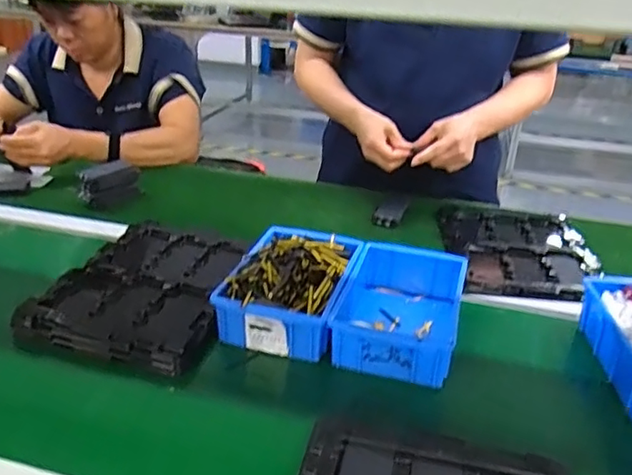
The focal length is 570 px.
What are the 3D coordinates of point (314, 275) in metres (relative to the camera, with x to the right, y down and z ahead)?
(-0.001, 0.045, 0.674)

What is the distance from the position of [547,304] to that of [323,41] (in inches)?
26.27

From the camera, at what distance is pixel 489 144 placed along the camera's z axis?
1.09 m

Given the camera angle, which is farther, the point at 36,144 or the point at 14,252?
the point at 14,252

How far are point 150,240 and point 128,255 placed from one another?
50mm

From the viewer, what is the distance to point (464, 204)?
3.385 ft

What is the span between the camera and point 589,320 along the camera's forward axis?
691 mm

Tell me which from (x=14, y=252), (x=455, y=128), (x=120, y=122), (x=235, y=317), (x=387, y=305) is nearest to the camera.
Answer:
(x=235, y=317)

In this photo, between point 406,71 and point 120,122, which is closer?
point 406,71

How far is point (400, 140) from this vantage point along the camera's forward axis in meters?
0.96

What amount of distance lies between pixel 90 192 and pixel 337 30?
1.785ft

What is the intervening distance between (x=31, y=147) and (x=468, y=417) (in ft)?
2.87

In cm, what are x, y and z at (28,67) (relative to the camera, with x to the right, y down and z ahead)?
(-67.2, -39.7, 133.7)

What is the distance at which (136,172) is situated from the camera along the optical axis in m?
1.01

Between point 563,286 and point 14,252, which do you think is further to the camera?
point 14,252

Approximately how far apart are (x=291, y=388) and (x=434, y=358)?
17.2 cm

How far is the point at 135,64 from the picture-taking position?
1.32m

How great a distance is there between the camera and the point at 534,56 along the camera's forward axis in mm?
1071

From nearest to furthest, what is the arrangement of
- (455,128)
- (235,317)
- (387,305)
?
(235,317) → (387,305) → (455,128)

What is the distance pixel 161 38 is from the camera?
1299mm

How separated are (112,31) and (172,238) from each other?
0.62m

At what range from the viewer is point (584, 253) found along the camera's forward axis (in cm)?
89.2

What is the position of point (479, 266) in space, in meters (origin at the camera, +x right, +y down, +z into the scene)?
(0.242, 0.043, 0.847)
